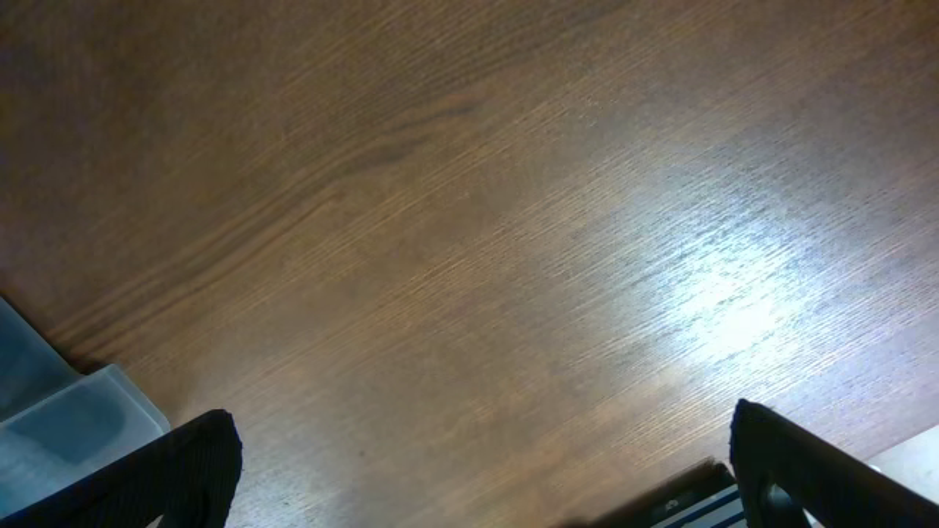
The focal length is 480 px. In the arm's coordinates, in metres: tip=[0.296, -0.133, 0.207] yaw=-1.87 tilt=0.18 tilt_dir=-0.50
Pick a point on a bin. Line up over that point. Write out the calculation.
Bin: at (59, 418)
Spot straight below the gripper: (455, 230)
Gap right in the image ≈ -0.239 m
Gap up in the image ≈ -0.105 m
Image right, in the arm's axes = (cos(yaw), sin(yaw)) = (cos(-1.87), sin(-1.87)) = (-0.295, -0.956)
Image up, in the arm's axes = (-sin(yaw), cos(yaw)) = (0.956, -0.295)
Move = gap right × image right + gap up × image up = -0.239 × (-0.295, -0.956) + (-0.105) × (0.956, -0.295) = (-0.030, 0.259) m
Goal = tip + move = (0.296, -0.133) + (-0.030, 0.259) = (0.266, 0.126) m
Distance to move = √((-0.030)² + 0.259²) = 0.261 m
Lined up before moving (within 0.02 m)? 0.261 ≥ 0.02, so no
